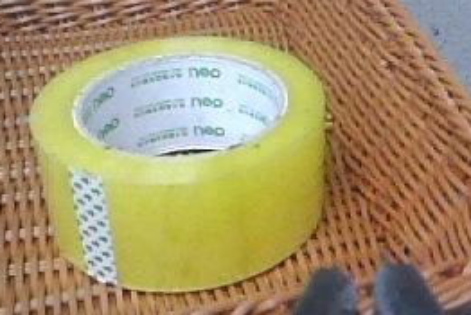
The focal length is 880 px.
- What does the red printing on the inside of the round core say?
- The printing is green, not red.
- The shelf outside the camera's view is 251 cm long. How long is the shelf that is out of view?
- 251 cm
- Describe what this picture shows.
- A roll of clear yellowish tape sits on a brown woven wicker surface, with two dark gripper fingertips at the bottom right.
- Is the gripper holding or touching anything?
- No, the dark fingertips at the bottom edge are not holding or touching anything that can be seen.
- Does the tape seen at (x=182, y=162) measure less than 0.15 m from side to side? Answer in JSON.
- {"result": true}
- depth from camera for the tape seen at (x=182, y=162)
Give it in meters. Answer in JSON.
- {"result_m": 0.306}
